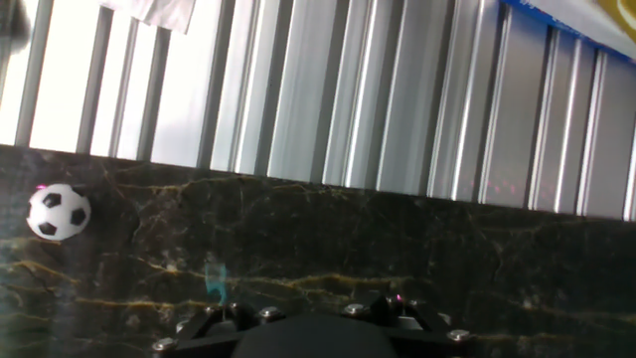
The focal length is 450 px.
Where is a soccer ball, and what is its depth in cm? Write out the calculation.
Location: (58, 218)
Opposite edges: (58, 184), (58, 240)
Size in the image = 240 - 184 = 56 px
Physical size ≈ 3.4 cm
Distance from the camera = focal length · physical size / size in the image = 450 · 3.4 / 56 = 27.3 cm
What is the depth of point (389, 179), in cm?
32.5
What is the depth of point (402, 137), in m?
0.327
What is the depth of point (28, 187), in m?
0.300
